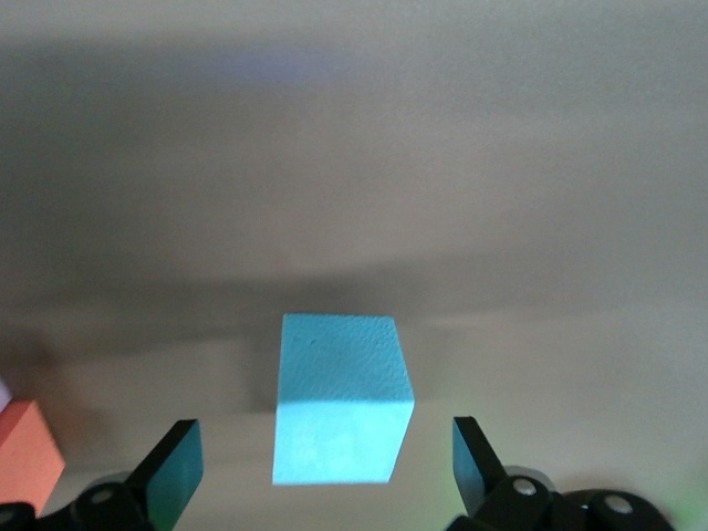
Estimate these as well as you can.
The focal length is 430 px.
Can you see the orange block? Yep.
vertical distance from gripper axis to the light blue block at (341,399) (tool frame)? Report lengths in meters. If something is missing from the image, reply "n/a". 0.004 up
